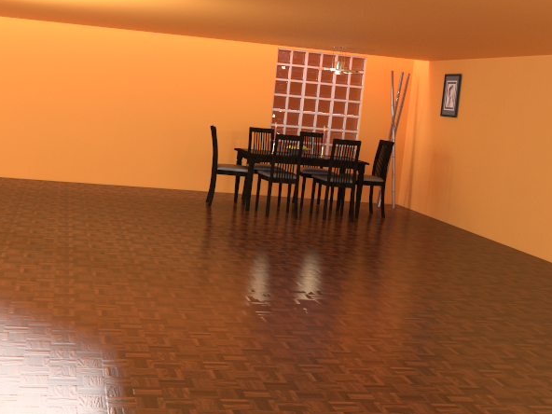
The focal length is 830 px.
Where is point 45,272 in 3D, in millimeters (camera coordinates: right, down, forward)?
(-1347, 385, 4772)

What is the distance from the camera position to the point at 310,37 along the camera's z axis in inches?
297

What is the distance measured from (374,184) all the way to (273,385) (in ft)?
18.1

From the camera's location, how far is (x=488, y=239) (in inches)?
314

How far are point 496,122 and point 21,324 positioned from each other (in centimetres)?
549

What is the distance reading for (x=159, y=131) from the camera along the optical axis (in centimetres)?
926

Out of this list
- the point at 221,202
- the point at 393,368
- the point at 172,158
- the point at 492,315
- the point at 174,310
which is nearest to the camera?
the point at 393,368

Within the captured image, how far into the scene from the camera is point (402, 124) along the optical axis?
32.7 ft

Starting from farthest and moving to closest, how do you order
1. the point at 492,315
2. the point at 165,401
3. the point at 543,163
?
the point at 543,163 → the point at 492,315 → the point at 165,401

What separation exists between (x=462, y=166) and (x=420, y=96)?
55.7 inches

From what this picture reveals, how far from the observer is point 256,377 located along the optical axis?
3405mm

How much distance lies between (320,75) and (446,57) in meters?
1.62

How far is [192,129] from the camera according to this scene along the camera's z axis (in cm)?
935

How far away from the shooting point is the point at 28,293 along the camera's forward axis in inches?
169

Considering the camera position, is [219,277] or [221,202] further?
[221,202]

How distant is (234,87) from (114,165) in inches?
64.3

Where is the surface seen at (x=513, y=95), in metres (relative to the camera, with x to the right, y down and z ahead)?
(2.17, -1.03, 7.71)

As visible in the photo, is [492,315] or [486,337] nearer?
[486,337]

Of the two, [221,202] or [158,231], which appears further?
[221,202]

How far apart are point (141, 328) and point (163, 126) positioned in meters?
5.61

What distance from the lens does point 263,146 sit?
905 cm

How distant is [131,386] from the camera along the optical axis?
10.3 ft

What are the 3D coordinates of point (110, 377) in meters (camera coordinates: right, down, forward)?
(-0.64, 0.66, 3.21)
